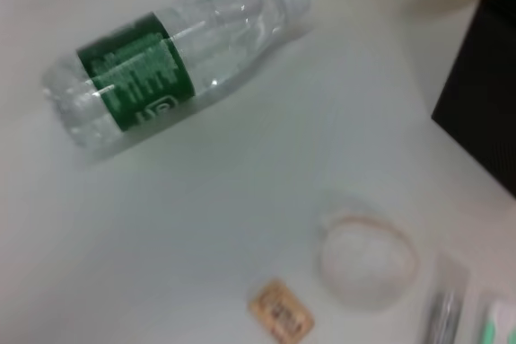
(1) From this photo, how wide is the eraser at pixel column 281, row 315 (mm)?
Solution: 24 millimetres.
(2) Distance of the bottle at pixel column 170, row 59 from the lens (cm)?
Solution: 33.6 centimetres.
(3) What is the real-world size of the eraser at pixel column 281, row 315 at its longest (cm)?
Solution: 3.5 centimetres.
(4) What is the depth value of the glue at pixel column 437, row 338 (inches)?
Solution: 11.5 inches.
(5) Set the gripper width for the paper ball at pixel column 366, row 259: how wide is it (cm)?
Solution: 5.4 centimetres.
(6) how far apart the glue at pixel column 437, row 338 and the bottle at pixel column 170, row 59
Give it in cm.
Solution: 22.0 centimetres.
